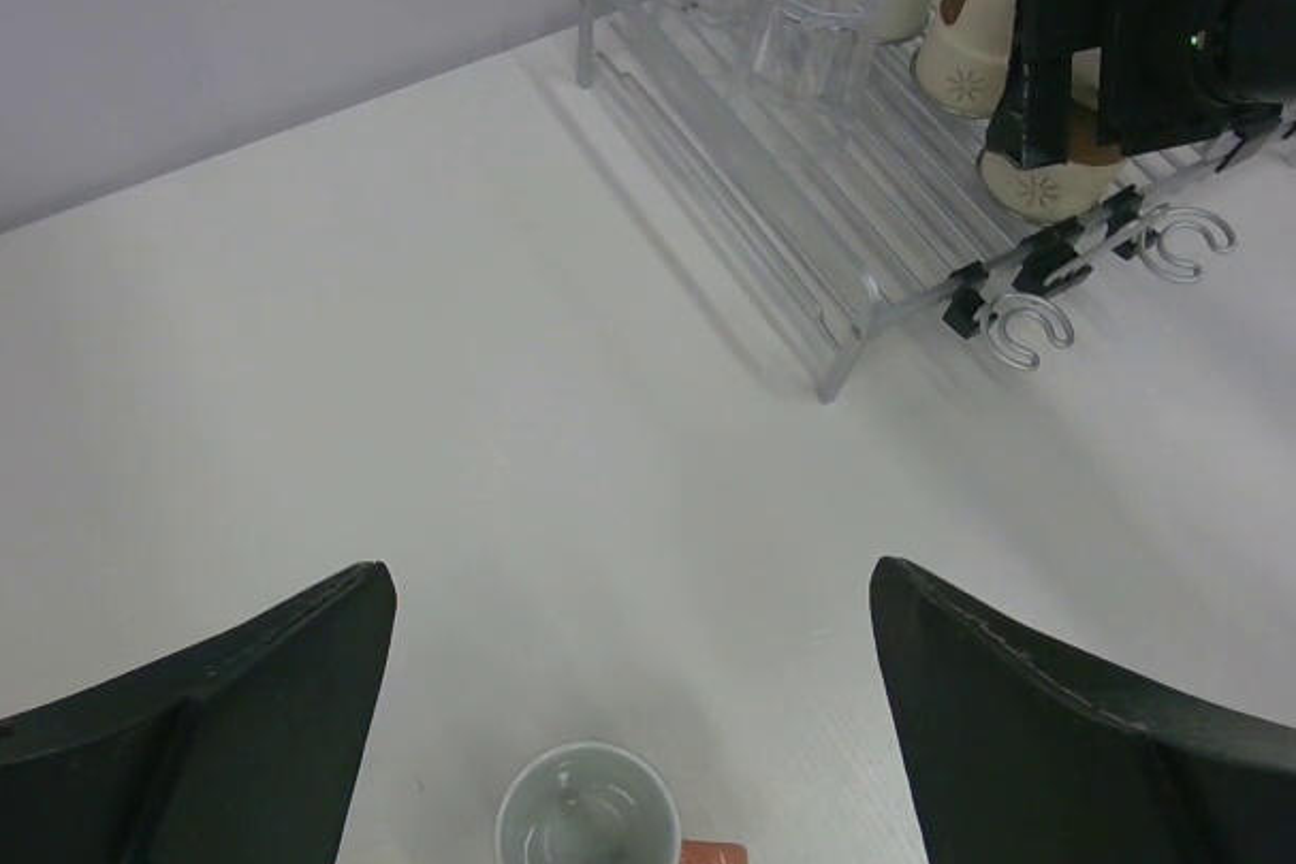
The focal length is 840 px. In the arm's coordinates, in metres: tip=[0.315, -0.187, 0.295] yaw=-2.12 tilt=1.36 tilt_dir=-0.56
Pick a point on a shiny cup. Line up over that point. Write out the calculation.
Shiny cup: pixel (592, 848)
Going straight down, the gripper lands at: (614, 764)
Error right in the picture: about -0.008 m
Error up in the picture: about -0.025 m
Picture right, in the arm's axes = (cos(yaw), sin(yaw)) = (cos(-2.12), sin(-2.12)) = (-0.522, -0.853)
Picture up, in the arm's axes = (-sin(yaw), cos(yaw)) = (0.853, -0.522)
Move = error right * picture right + error up * picture up = -0.008 * (-0.522, -0.853) + (-0.025) * (0.853, -0.522) = (-0.017, 0.020) m
Goal = tip + move = (0.315, -0.187) + (-0.017, 0.020) = (0.298, -0.167) m
Distance to move = sqrt((-0.017)^2 + 0.020^2) = 0.026 m
Lined up to begin with (within 0.02 m)? 0.026 >= 0.02, so no
